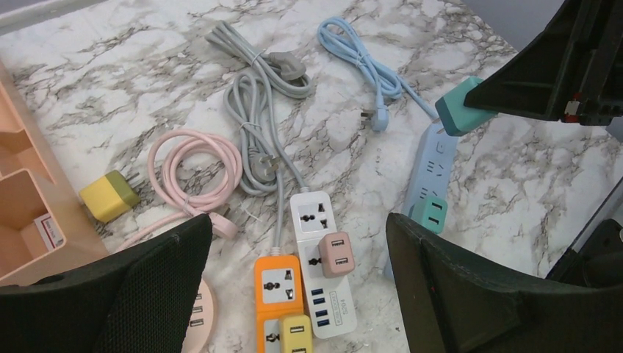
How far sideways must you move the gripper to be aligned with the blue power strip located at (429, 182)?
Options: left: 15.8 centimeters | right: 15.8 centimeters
right: 15.8 centimeters
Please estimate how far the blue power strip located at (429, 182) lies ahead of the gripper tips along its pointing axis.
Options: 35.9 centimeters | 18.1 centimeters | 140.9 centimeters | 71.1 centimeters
18.1 centimeters
